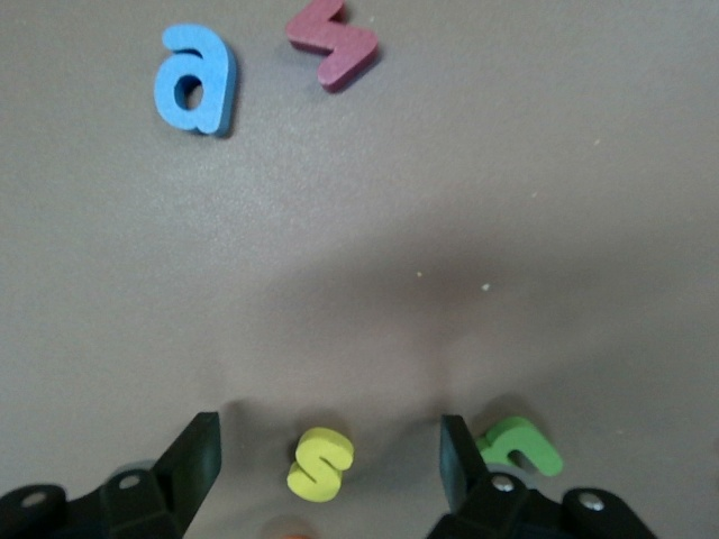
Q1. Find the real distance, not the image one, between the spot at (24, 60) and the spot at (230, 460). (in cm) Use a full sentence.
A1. The Euclidean distance from the spot at (24, 60) to the spot at (230, 460) measures 16.4 centimeters.

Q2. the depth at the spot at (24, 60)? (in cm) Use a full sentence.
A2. The spot at (24, 60) has a depth from the camera of 15.4 centimeters.

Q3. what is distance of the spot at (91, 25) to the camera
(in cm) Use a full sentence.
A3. The spot at (91, 25) appears at a camera distance of 15.1 centimeters.

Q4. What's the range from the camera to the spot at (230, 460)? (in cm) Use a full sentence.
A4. Seen from the camera, the spot at (230, 460) lies at a depth of 16.4 centimeters.

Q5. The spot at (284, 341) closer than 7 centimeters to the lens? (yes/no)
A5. No

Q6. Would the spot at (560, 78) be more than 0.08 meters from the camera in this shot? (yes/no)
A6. Yes

